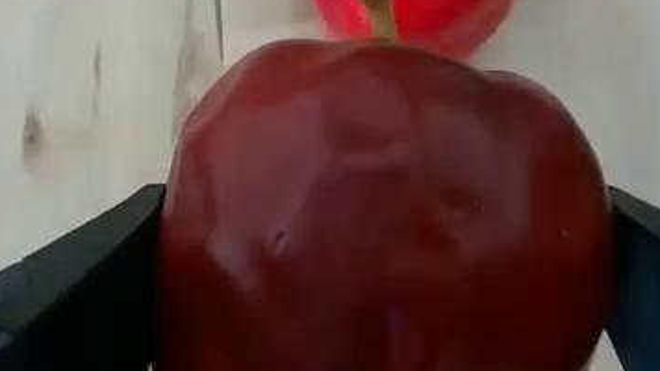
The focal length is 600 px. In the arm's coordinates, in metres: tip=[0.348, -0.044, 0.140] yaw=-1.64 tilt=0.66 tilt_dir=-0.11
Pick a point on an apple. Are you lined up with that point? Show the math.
Apple: at (380, 234)
Where the gripper would land if lowered straight down: (381, 212)
Error right in the image: about -0.004 m
Error up in the image: about -0.007 m
Image right, in the arm's axes = (cos(yaw), sin(yaw)) = (cos(-1.64), sin(-1.64)) = (-0.069, -0.998)
Image up, in the arm's axes = (-sin(yaw), cos(yaw)) = (0.998, -0.069)
Move = error right * image right + error up * image up = -0.004 * (-0.069, -0.998) + (-0.007) * (0.998, -0.069) = (-0.007, 0.004) m
Target = tip + move = (0.348, -0.044) + (-0.007, 0.004) = (0.341, -0.040) m
Distance to move = sqrt((-0.007)^2 + 0.004^2) = 0.008 m
Lined up (within 0.02 m)? 0.008 < 0.02, so yes
